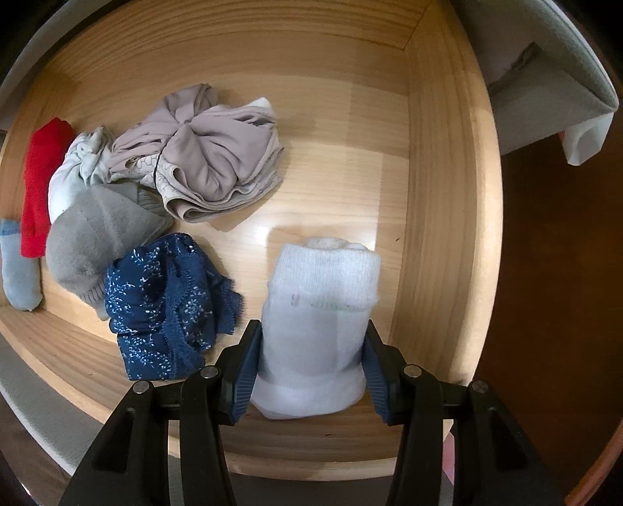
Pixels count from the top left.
### Checking: how far is the surface at 309,153 from the white rolled garment at pixel 319,311?
A) 41.7 cm
B) 27.6 cm
C) 12.1 cm
D) 18.3 cm
C

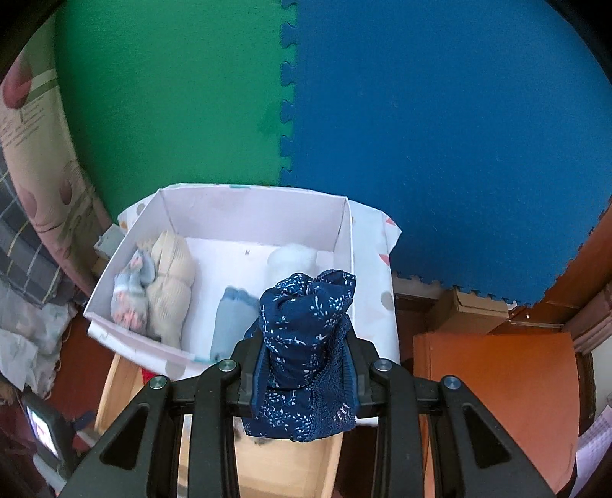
### Checking: how far is the beige roll at pixel 172,284 from the light blue roll at pixel 230,322?
A) 9.4 cm
B) 17.0 cm
A

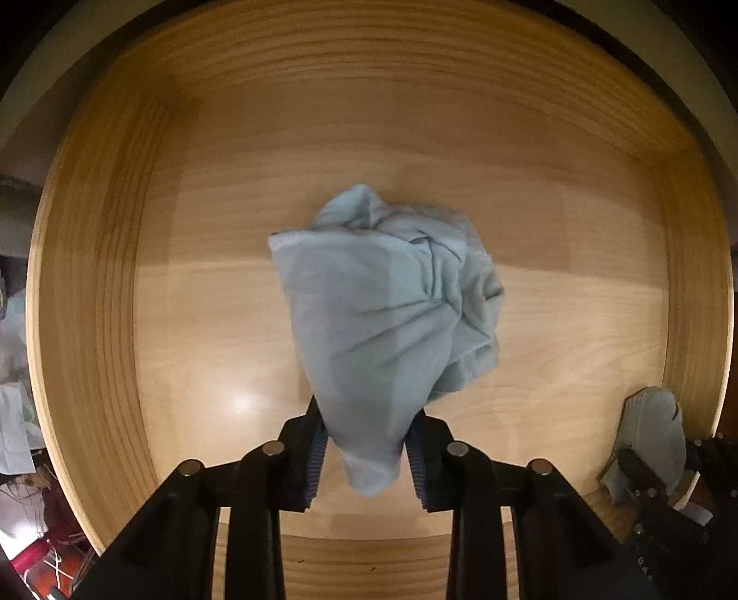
### Checking: how far is the surface at 518,453 from the crumpled pale blue underwear at pixel 388,305?
A) 7.1 cm
B) 21.1 cm
C) 12.2 cm
C

